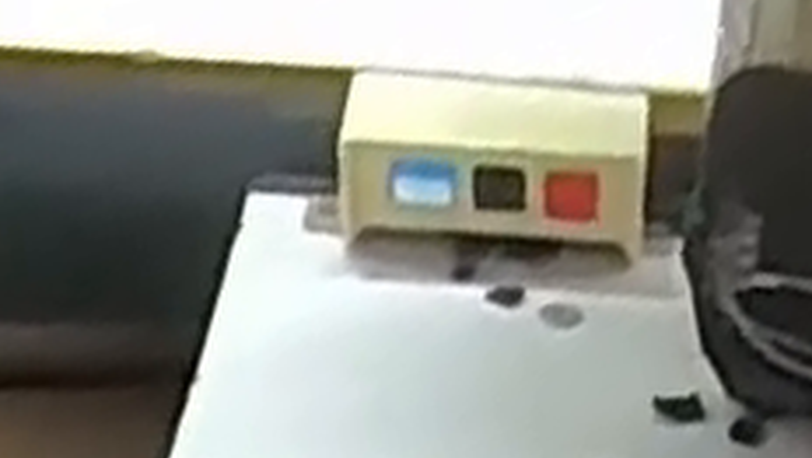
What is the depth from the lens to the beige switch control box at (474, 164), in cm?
81.9
